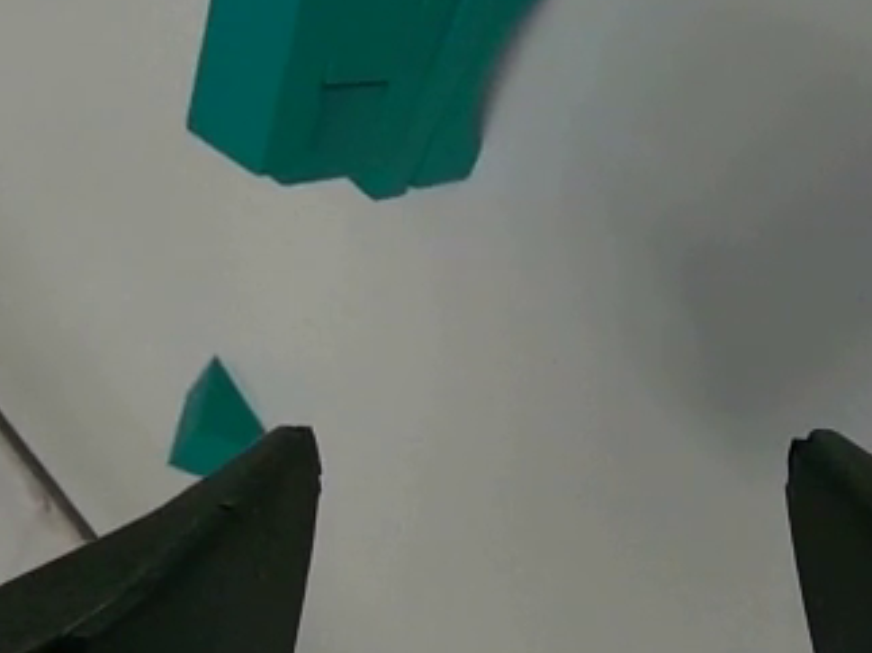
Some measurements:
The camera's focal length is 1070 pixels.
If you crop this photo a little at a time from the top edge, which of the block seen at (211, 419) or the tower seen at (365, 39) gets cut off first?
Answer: the tower
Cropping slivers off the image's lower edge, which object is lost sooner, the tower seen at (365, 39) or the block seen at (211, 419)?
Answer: the block
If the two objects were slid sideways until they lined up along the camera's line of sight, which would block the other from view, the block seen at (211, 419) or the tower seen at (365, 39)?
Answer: the tower
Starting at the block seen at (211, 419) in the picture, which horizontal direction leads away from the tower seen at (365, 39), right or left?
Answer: left
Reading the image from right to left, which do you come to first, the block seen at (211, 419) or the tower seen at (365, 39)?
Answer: the tower
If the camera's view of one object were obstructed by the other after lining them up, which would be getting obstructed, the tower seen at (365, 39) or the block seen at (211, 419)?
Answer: the block
